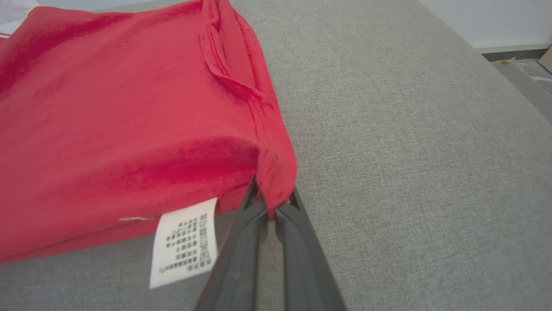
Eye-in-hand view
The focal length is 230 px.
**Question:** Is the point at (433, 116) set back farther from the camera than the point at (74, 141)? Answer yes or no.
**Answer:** yes

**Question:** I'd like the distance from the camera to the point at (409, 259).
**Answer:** 0.141 meters

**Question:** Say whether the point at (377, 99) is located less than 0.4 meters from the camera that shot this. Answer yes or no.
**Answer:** yes

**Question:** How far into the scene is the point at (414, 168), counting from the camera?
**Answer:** 0.170 meters

